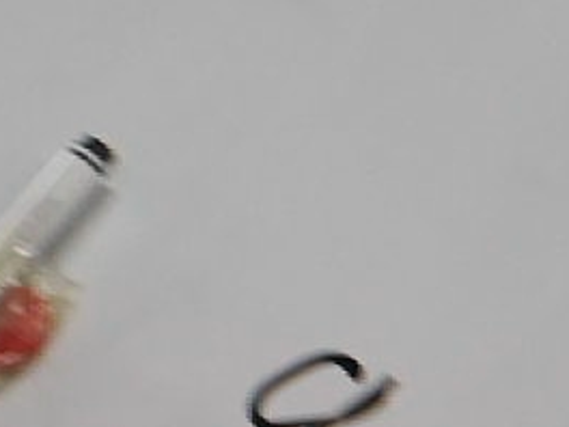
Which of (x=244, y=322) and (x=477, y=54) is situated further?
(x=477, y=54)

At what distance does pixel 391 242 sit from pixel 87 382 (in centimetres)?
9.8

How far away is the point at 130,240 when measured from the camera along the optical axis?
13.02 inches

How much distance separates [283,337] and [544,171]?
3.40 inches

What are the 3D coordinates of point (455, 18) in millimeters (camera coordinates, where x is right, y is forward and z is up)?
(53, 339, 60)

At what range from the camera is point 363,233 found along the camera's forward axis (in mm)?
309

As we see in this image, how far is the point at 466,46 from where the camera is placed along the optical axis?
0.33 metres

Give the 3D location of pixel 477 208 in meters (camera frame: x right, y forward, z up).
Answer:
(0.054, 0.304, 0.001)

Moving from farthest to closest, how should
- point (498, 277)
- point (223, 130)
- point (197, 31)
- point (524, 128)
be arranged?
point (197, 31), point (223, 130), point (524, 128), point (498, 277)

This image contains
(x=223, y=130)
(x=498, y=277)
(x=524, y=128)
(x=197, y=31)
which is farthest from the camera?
(x=197, y=31)

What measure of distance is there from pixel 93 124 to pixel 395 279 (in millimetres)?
124

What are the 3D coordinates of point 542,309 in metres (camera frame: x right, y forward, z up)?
(0.067, 0.285, -0.025)

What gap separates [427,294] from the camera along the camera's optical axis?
0.29 meters

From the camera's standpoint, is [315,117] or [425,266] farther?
[315,117]

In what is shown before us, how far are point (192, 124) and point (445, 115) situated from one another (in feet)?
0.27

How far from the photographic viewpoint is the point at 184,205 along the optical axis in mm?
332

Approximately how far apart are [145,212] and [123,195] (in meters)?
0.01

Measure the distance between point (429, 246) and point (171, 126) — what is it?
0.10 metres

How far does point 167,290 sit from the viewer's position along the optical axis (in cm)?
31.8

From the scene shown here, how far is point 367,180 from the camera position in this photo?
1.044 feet

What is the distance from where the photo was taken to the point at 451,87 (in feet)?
1.07

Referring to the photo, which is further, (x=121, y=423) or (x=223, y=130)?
(x=223, y=130)

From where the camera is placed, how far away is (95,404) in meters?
0.30
